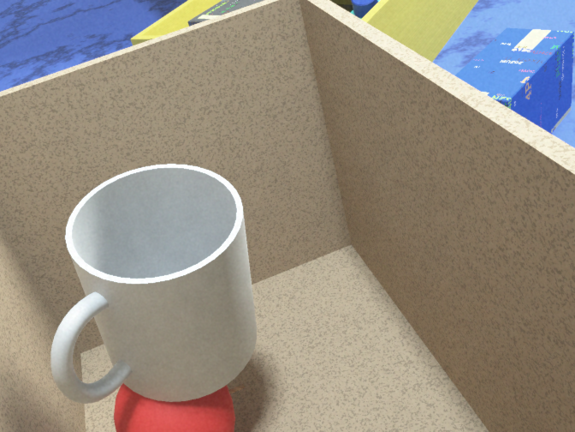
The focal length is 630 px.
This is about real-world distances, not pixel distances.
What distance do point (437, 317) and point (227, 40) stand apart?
0.731ft

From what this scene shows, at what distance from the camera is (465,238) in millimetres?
299

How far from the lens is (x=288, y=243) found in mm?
515

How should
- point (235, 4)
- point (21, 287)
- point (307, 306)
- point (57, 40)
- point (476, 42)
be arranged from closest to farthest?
point (21, 287) → point (307, 306) → point (235, 4) → point (476, 42) → point (57, 40)

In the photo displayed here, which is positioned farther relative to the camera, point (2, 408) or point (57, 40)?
point (57, 40)

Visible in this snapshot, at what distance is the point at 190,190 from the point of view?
1.166ft

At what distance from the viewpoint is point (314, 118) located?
1.520 ft

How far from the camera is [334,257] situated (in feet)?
1.73

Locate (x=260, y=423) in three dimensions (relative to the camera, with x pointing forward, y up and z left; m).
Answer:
(0.412, -0.136, 0.018)

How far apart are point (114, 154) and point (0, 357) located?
6.06 inches

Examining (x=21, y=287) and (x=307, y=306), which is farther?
(x=307, y=306)

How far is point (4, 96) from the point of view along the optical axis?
1.265 ft

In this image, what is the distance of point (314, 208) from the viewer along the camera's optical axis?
1.657 feet

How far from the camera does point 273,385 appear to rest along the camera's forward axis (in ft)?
1.43

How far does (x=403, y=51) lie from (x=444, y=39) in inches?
21.92

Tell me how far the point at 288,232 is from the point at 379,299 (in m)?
0.09

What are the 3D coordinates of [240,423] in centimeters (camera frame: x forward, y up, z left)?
(41.5, -13.8, 3.2)
